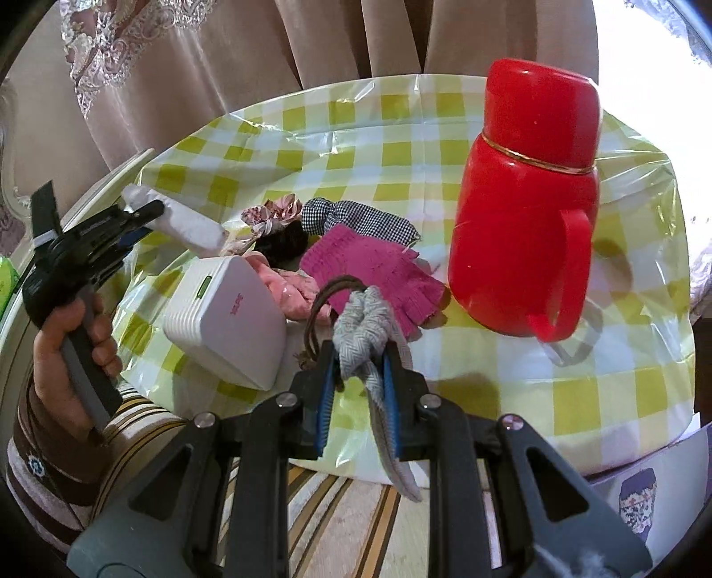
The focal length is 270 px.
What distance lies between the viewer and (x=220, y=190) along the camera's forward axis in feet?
1.518

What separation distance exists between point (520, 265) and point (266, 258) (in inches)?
11.62

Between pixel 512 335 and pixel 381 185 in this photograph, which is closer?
pixel 512 335

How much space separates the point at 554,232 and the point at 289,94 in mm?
601

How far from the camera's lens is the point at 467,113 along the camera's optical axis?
0.434 metres

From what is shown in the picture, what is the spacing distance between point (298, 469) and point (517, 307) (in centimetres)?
23.4

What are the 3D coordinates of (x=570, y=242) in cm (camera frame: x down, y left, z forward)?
(-2.2, -13.0, 13.1)

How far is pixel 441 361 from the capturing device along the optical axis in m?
0.232

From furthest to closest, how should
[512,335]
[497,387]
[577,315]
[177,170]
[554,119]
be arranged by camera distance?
[177,170] > [512,335] > [497,387] > [577,315] > [554,119]

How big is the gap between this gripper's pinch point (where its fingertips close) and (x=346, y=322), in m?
0.017

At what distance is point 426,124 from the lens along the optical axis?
18.28 inches

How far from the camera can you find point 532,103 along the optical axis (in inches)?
4.48

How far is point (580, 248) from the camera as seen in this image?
0.129 m

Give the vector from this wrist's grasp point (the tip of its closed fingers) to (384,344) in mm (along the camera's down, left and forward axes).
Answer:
(-8, -10, -13)

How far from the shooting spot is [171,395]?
248 mm

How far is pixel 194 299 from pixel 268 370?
98mm

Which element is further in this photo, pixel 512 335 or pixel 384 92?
pixel 384 92

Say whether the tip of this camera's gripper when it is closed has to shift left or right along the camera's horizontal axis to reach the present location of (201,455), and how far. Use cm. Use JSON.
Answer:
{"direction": "left", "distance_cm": 3.9}

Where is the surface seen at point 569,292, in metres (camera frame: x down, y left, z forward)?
(0.010, -0.137, 0.141)

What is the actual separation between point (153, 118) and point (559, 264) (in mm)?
882

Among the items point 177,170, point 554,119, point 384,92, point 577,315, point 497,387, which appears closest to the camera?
point 554,119

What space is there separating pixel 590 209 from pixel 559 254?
4.1cm

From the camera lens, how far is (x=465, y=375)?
218 mm

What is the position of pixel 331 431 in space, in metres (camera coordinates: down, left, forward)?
(0.131, 0.024, 0.208)

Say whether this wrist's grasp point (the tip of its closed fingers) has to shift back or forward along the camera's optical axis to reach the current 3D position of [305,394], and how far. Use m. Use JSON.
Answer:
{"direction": "back", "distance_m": 0.049}

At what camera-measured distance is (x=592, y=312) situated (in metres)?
0.219

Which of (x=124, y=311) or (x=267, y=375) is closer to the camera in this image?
(x=267, y=375)
